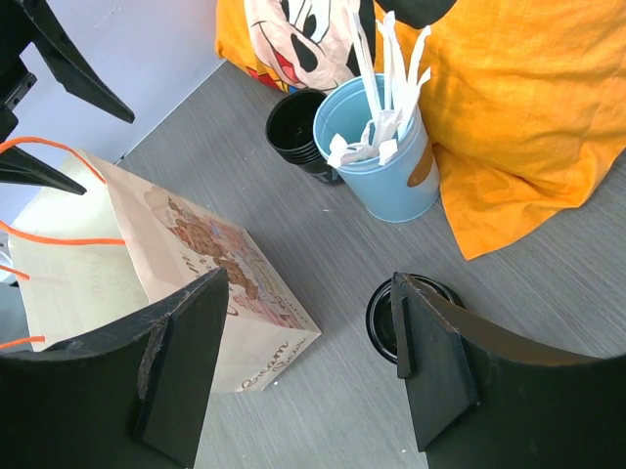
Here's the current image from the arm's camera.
Which way should I jog the tool to line it up with the paper bag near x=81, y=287, left or right?
For the paper bag, it's left.

How much more forward travel do the fingers need to be level with the paper bag in millimeters?
129 mm in the pointing direction.

